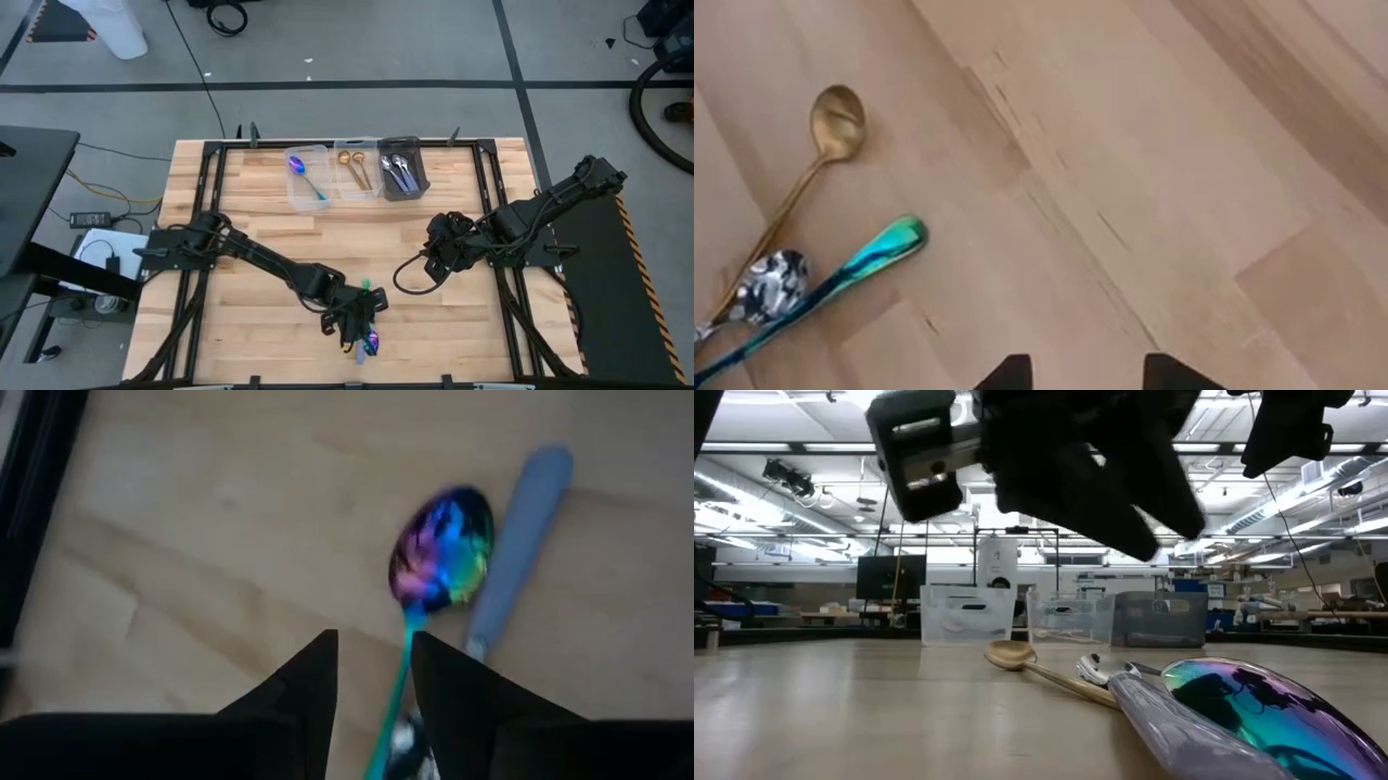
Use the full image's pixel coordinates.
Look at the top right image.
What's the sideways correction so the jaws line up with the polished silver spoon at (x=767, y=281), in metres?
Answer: 0.150 to the left
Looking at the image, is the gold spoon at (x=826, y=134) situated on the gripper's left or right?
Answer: left
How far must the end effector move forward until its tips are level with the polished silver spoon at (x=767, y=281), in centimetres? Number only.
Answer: 19.3
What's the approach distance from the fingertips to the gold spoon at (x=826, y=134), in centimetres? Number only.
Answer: 23.8
